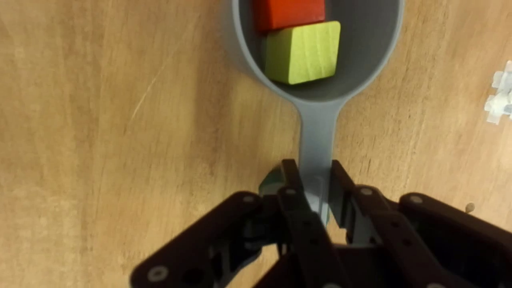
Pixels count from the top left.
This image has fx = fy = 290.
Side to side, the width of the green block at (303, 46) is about 2.8cm.
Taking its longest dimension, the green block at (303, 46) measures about 4.3cm.
